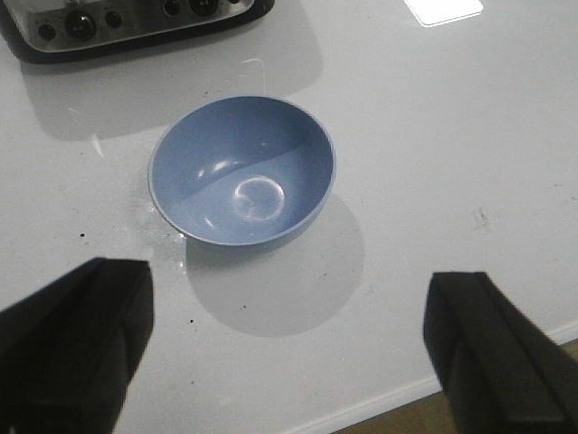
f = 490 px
Input: I'm wondering how far the point at column 449, row 319 is from the point at column 65, row 192. [centimetres] Roughly is fine. Spell it out.
Output: thirty-nine centimetres
Input: Which is more close to camera, the point at column 65, row 192 or the point at column 449, row 319?
Output: the point at column 449, row 319
Input: Roughly how far is the point at column 571, row 50 from the point at column 351, row 20 in the actual scene (centimetres)? Roughly is fine. Spell it out.
Output: twenty-two centimetres
Input: What is the Euclidean distance between the point at column 290, row 115 and the point at column 536, row 58 (centimetres)? Roughly is fine. Spell it out.
Output: twenty-six centimetres
Input: Work out how much farther the point at column 35, row 87 lies from the camera than the point at column 290, row 115 does. [centimetres] Roughly is fine. Spell it out.
Output: ten centimetres
Input: How far does the camera sit from the point at column 536, row 58 (centimetres)? Roughly is fine. Spell it out.
Output: forty-seven centimetres
Input: Estimate how far from the lens the point at column 351, row 20 is. [centimetres] Roughly is fine. Spell it out.
Output: fifty-one centimetres
